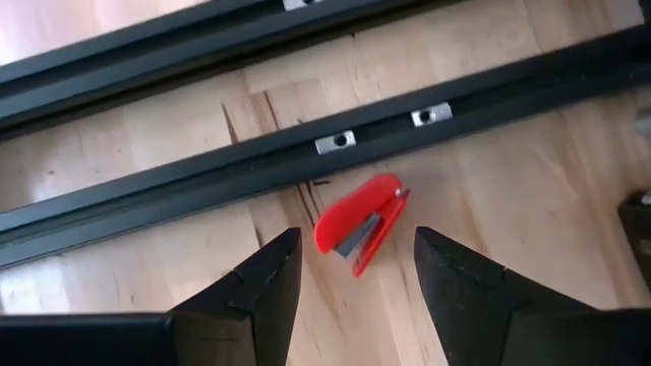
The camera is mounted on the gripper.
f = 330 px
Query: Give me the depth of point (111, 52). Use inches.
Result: roughly 5.0 in
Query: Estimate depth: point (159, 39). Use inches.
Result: roughly 5.0 in
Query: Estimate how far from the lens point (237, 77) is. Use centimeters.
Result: roughly 14.1 cm
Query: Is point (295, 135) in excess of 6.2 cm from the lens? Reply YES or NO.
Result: YES
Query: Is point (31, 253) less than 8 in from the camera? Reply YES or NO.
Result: YES
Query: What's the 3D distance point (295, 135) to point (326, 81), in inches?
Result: roughly 1.3 in
